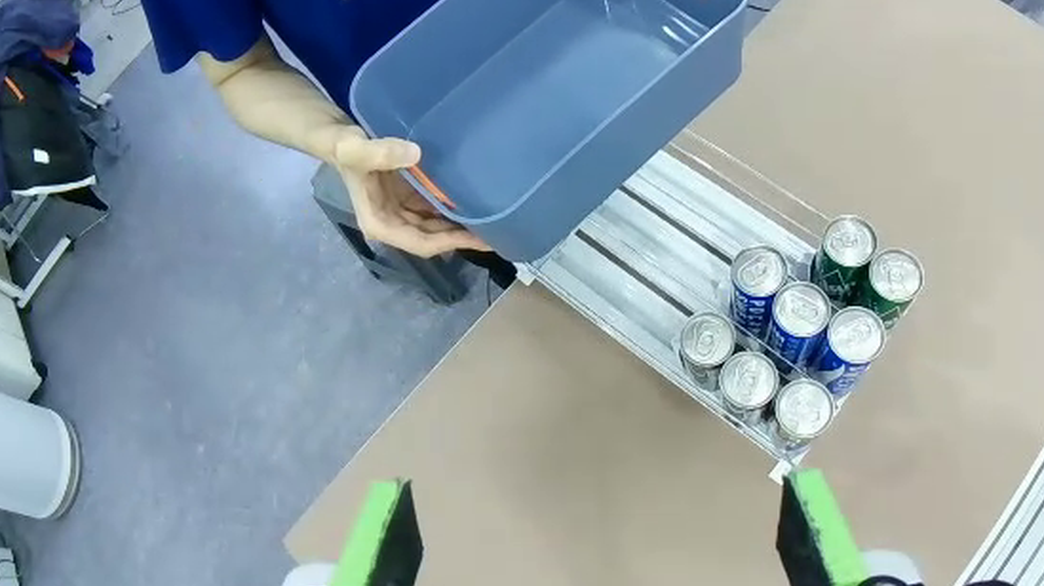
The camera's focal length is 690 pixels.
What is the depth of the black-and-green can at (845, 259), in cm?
62.4
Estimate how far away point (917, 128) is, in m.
0.784
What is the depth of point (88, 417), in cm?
184.3
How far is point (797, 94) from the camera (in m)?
0.829
